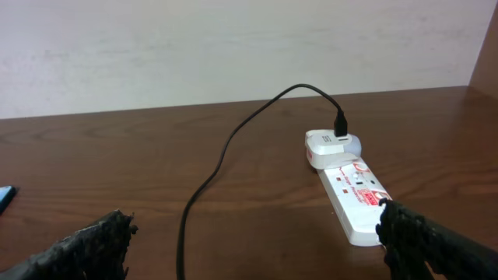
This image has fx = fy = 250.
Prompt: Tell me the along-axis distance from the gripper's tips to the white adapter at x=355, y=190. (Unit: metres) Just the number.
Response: 0.178

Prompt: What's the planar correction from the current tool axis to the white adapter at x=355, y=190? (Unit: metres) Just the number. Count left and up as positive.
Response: -0.129, -0.110

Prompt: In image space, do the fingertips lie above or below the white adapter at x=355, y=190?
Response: below

